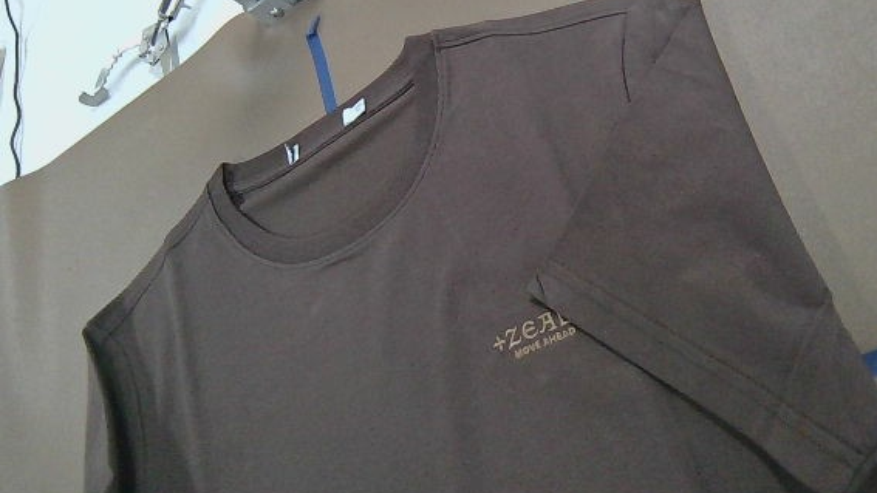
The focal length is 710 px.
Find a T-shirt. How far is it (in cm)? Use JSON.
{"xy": [506, 316], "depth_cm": 38.1}
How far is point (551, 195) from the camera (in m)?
0.391
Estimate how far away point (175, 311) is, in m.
0.503
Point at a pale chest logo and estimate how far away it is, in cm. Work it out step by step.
Location: (548, 328)
Endpoints: (500, 350), (567, 319)
Apparent size = √((567 - 500)² + (350 - 319)²) = 74 px
Real size ≈ 4.0 cm
Distance = focal length × real size / apparent size = 710 × 4.0 / 74 = 38.4 cm
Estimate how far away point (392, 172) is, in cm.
44.8
